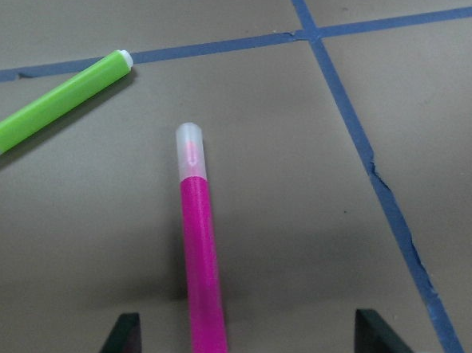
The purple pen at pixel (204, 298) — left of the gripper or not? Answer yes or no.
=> Yes
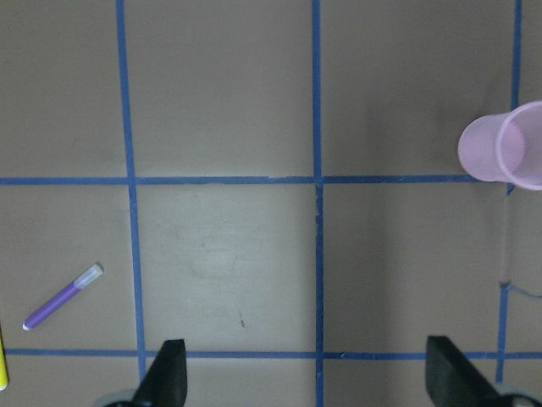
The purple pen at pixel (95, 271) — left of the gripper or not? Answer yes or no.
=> Yes
